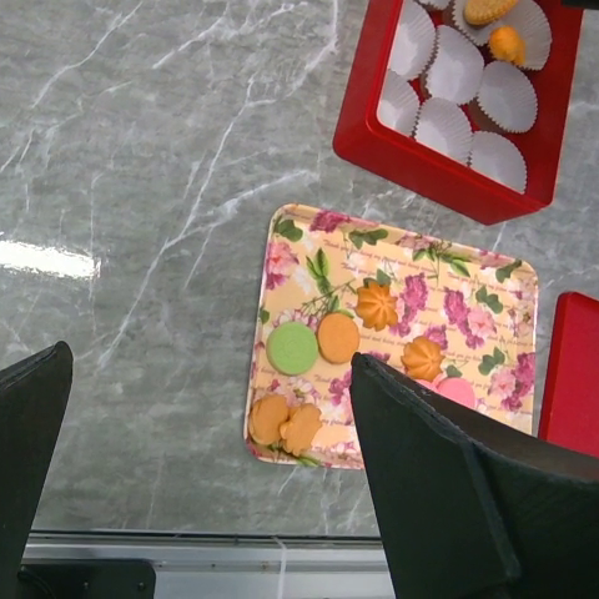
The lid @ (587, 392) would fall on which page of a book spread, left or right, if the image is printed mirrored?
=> Left.
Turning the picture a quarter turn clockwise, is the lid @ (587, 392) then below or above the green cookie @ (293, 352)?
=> Below.
